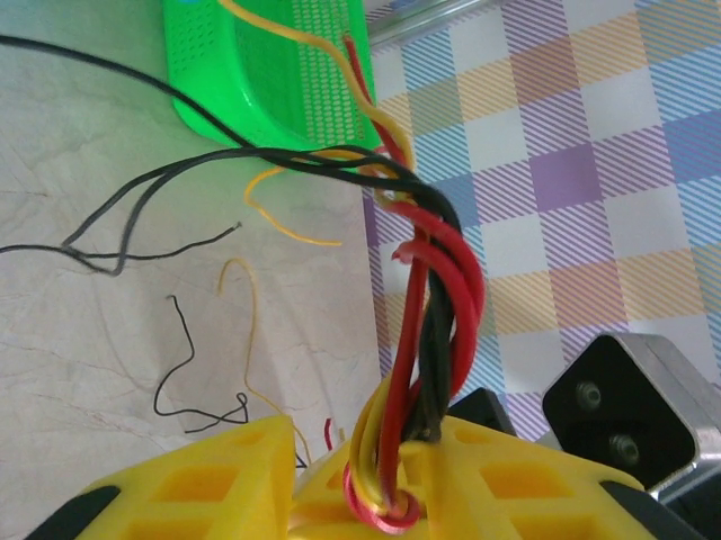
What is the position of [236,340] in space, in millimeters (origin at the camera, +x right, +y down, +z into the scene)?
(-104, 61, 391)

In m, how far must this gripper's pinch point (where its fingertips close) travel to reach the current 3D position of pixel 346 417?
0.478

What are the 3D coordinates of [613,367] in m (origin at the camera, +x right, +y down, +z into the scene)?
(0.077, 0.028, 0.130)

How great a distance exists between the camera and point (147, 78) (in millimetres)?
337

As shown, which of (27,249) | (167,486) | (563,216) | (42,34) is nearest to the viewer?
(167,486)

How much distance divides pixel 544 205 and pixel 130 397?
60.1cm

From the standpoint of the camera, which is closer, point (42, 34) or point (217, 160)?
point (42, 34)

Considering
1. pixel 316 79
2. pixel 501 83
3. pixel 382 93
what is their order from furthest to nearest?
pixel 382 93 > pixel 501 83 > pixel 316 79

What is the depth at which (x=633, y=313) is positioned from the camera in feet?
1.968

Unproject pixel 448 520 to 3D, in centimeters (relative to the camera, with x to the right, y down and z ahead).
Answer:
(1.4, 3.6, 6.4)

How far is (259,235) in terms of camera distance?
1.468ft

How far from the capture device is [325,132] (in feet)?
1.742

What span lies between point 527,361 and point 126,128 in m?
0.588

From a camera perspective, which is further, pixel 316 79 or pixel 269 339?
pixel 316 79

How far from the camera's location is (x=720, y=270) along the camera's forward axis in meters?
0.563

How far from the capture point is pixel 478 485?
0.064 meters

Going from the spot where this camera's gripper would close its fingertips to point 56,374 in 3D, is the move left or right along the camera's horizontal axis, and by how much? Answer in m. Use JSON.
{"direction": "left", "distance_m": 0.172}

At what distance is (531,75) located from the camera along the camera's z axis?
0.688 m

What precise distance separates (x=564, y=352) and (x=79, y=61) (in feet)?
2.124

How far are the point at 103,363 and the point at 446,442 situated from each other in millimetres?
269

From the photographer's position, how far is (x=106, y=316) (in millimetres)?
286

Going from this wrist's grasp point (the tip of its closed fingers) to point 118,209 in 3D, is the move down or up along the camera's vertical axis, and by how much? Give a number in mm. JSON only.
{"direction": "up", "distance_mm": 78}

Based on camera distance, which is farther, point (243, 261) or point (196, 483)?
point (243, 261)

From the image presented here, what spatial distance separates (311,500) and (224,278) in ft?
0.983

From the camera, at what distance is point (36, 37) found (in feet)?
0.896

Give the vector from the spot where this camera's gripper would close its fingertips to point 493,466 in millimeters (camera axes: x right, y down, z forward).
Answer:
(22, -4, -22)

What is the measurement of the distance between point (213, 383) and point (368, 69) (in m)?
0.398
